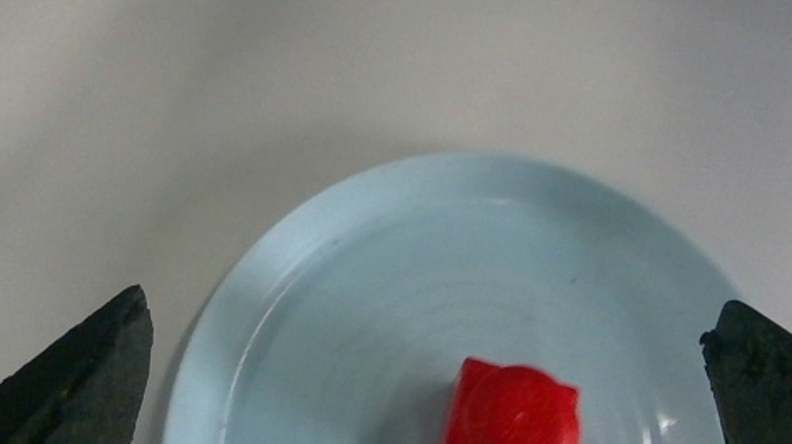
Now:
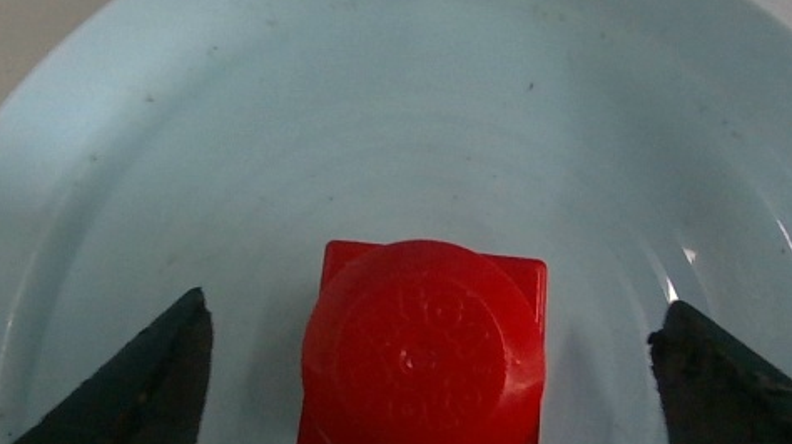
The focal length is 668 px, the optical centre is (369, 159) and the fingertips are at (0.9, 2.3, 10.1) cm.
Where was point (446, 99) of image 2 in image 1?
[522, 278]
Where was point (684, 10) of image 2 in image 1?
[670, 253]
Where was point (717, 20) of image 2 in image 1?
[689, 263]
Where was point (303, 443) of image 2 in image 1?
out of view
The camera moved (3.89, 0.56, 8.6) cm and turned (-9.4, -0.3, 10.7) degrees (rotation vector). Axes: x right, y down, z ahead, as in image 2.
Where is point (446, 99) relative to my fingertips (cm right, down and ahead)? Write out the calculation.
In image 1: (522, 278)
Lens distortion: small
Corrected for the turn = (522, 278) rotated by (9.4, 0.3, -10.7) degrees = (533, 138)
Parallax in x = 533 - 446 = 87 px
Pixels from centre = 533 - 369 = 164 px
Depth = (focal length * move right - pixels from centre * move ahead) / parallax = (668 * 3.89 - 164 * 8.6) / 87 = (2598.52 - 1410.4) / 87 = 1188.12 / 87 = 13.7 cm
Right of the camera = (x - centre x) * depth / focal length = (446 - 369) * 13.7 / 668 = 1.6 cm
Down from the camera = (y - centre y) * depth / focal length = (99 - 159) * 13.7 / 668 = -1.2 cm
Offset = (right, down, depth) - fingertips = (1.6, -1.2, 13.7) - (0.9, 2.3, 10.1) = (0.7, -3.5, 3.6) cm
Between the fingers? no
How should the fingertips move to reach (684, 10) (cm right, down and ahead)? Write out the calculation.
In image 1: (670, 253)
Lens distortion: small
Corrected for the turn = (670, 253) rotated by (9.4, 0.3, -10.7) degrees = (675, 86)
Parallax in y = 86 - 10 = 76 px
Pixels from centre = 86 - 159 = -73 px
Depth = (focal length * move down - pixels from centre * move ahead) / parallax = (668 * 0.56 - (-73) * 8.6) / 76 = (374.08 - (-627.8)) / 76 = 1001.88 / 76 = 13.2 cm
Right of the camera = (x - centre x) * depth / focal length = (684 - 369) * 13.2 / 668 = 6.2 cm
Down from the camera = (y - centre y) * depth / focal length = (10 - 159) * 13.2 / 668 = -2.9 cm
Offset = (right, down, depth) - fingertips = (6.2, -2.9, 13.2) - (0.9, 2.3, 10.1) = (5.3, -5.2, 3.1) cm
Between the fingers? no
